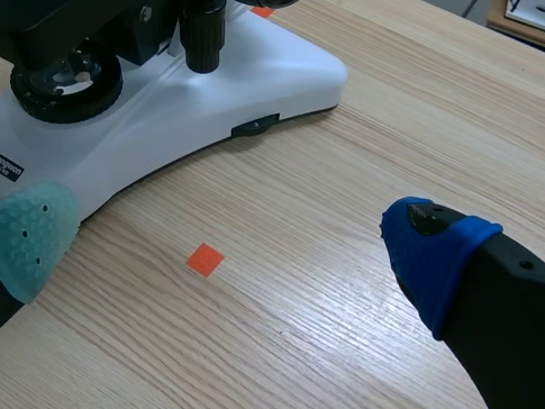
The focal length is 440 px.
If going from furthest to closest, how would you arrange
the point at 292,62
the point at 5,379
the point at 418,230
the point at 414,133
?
1. the point at 414,133
2. the point at 292,62
3. the point at 5,379
4. the point at 418,230

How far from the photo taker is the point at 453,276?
9.5cm

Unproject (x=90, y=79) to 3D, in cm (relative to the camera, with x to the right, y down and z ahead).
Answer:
(-11.0, -7.6, 26.1)

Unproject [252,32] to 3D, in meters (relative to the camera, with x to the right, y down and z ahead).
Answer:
(-0.016, -0.134, 0.338)

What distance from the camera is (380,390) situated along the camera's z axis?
0.28 m

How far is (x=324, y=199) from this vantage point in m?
0.34

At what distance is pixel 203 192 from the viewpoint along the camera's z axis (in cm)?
33.3

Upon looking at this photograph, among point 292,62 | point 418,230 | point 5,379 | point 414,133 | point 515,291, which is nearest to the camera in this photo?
point 515,291

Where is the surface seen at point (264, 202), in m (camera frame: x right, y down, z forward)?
(-0.006, -0.001, 0.335)

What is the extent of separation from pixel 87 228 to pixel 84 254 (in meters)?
0.02

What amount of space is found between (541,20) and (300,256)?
38.91 inches

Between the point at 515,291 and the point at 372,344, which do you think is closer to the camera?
the point at 515,291

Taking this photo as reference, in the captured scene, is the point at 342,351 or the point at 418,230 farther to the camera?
the point at 342,351

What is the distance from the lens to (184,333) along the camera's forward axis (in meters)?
0.28

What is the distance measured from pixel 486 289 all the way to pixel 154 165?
25.7cm

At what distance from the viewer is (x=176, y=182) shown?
334 mm

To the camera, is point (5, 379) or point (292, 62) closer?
point (5, 379)

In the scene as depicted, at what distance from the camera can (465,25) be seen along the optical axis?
48.3 cm

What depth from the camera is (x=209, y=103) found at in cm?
30.5

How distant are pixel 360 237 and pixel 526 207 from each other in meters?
0.15

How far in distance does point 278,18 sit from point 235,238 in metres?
0.26

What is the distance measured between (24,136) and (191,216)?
0.395 ft

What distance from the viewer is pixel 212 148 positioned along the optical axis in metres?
0.35
